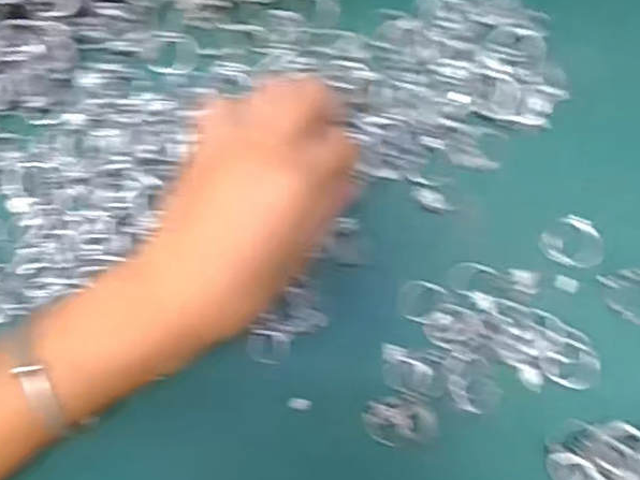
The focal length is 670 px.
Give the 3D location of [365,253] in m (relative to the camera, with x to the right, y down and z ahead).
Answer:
(0.021, 0.009, 0.346)

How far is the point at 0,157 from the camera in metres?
0.352

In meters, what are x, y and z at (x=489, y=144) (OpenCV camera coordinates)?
(0.080, -0.043, 0.360)

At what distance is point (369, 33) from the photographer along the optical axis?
37.7 centimetres

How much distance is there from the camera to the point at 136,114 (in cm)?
36.0

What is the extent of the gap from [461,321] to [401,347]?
1.19 inches

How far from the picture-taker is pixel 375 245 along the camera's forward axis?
0.347 meters

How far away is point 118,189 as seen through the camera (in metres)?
0.345

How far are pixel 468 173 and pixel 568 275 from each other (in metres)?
0.069

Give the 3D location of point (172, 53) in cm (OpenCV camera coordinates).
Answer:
(-8.2, -9.8, 38.0)

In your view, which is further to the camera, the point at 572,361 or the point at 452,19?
the point at 452,19

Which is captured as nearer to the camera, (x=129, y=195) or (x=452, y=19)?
(x=129, y=195)

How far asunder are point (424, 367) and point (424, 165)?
101mm

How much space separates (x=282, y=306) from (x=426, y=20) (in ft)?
0.528

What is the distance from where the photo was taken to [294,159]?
282mm

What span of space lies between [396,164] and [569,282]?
0.331 feet

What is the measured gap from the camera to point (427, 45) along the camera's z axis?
1.227ft

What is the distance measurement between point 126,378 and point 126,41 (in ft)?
0.648

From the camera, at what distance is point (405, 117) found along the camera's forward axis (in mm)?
360

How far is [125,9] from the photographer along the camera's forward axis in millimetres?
377
